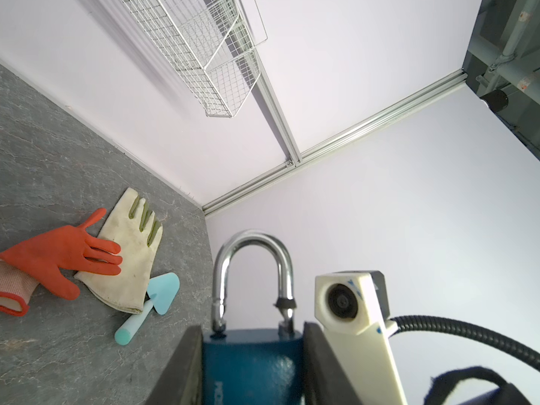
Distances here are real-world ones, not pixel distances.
line length the spot at (x=118, y=112) to the spot at (x=186, y=29):
9.4 inches
Euclidean the spot at (x=425, y=201)–the spot at (x=250, y=126):
21.0 inches
closer one (the spot at (x=341, y=25), the spot at (x=425, y=201)):
the spot at (x=341, y=25)
